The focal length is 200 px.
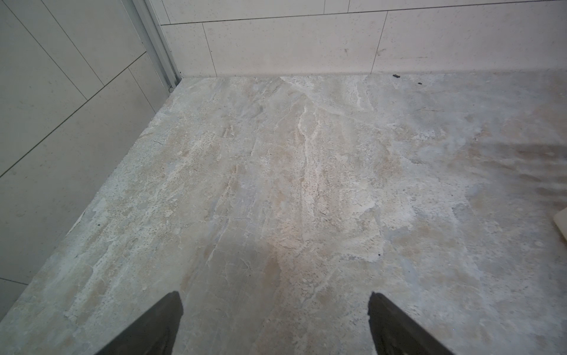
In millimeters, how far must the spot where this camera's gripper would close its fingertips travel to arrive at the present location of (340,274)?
87

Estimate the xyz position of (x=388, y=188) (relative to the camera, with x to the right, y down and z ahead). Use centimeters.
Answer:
(11.3, 0.7, 20.4)

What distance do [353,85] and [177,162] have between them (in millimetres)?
285

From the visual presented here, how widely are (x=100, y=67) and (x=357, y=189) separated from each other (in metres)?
0.391

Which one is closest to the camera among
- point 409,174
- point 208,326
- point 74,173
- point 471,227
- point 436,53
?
point 208,326

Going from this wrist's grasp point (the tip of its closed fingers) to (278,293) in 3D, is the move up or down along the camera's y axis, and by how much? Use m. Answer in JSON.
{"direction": "down", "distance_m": 0.032}

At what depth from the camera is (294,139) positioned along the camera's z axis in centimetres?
25.6

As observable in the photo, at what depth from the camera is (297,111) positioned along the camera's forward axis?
0.952 ft

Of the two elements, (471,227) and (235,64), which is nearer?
(471,227)

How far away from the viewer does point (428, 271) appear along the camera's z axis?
15.8 centimetres

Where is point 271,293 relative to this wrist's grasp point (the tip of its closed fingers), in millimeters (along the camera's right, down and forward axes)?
(-4, 32, 64)

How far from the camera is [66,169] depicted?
10.02 inches

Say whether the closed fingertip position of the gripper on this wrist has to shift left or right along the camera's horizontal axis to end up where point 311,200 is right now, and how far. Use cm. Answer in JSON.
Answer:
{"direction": "right", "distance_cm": 3.4}

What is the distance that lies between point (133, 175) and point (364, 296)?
0.277 meters

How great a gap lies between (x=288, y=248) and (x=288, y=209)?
0.120 ft

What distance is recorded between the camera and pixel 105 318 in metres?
0.157

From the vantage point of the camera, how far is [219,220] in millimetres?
199

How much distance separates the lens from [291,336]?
141 millimetres

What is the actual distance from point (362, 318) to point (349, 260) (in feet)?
0.126

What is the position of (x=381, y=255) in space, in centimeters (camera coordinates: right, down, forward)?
(8.7, 5.8, 16.7)

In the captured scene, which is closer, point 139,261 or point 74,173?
point 139,261

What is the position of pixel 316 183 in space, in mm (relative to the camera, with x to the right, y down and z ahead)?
(41, 2, 214)

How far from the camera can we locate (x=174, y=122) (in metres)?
0.301

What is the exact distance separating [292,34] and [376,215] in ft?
1.024

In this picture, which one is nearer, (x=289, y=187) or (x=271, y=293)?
(x=271, y=293)

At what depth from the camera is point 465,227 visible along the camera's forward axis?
0.175 m

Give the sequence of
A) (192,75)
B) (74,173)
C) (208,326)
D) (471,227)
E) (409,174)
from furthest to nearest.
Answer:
(192,75) → (74,173) → (409,174) → (471,227) → (208,326)
